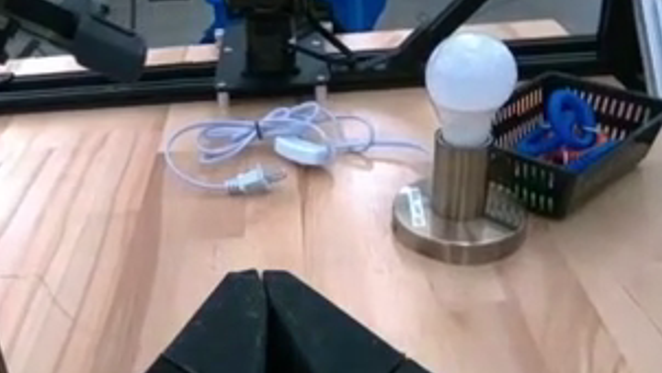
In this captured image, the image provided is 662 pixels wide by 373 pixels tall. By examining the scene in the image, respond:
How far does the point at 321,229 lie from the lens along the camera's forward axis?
22.66 inches

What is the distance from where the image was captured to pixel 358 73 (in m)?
0.80

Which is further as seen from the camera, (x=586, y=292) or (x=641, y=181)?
(x=641, y=181)

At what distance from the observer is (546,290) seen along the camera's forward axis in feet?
1.68

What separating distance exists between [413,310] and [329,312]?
412mm

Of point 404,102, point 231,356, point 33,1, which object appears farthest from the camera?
point 404,102

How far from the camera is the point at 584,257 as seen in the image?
1.781 feet

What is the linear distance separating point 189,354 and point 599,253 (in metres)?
0.51

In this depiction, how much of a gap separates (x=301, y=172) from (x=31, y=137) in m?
0.31

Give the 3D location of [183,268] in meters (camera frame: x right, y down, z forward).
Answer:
(-0.114, 0.063, 0.533)

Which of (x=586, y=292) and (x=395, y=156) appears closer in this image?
(x=586, y=292)

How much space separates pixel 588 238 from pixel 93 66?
405 mm

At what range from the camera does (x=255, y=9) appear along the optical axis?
29.11 inches

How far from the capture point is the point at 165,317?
486mm

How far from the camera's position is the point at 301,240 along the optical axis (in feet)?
1.85

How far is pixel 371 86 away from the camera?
802 mm

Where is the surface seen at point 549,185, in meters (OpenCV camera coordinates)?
(0.158, -0.001, 0.566)

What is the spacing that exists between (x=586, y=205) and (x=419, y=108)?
213mm

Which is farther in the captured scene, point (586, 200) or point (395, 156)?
point (395, 156)

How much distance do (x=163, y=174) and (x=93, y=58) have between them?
38.2 cm

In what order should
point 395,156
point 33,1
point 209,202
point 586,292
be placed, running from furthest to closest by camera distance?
point 395,156, point 209,202, point 586,292, point 33,1

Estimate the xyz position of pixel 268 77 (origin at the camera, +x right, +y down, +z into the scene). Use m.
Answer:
(-0.071, -0.119, 0.783)

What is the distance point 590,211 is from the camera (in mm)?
593
